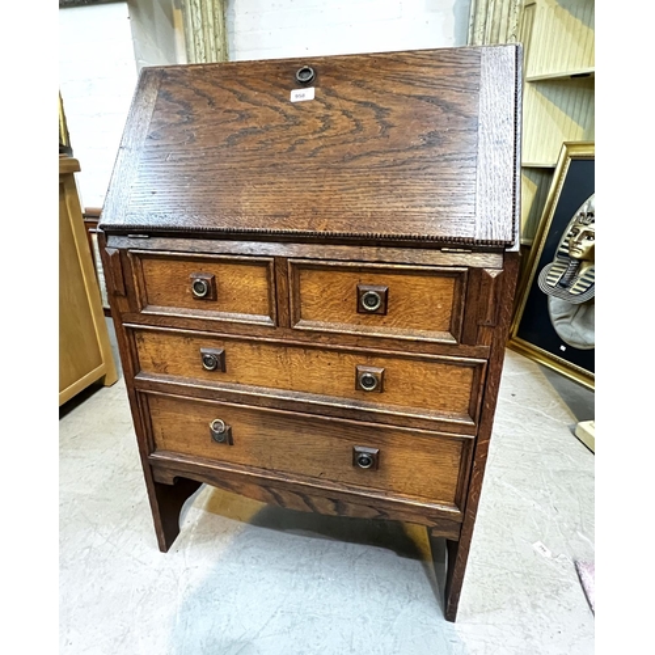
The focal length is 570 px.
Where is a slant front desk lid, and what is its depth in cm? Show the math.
Location: (328, 147)
Edge pixels: (115, 163), (516, 139)
Size in the image = √((516 - 115)² + (163 - 139)²) = 402 px
True size ≈ 74.0 cm
Distance from the camera = focal length × true size / size in the image = 570 × 74.0 / 402 = 104.9 cm
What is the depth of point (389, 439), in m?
1.125
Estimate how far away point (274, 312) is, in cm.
106.7
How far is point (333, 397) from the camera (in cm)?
111.4
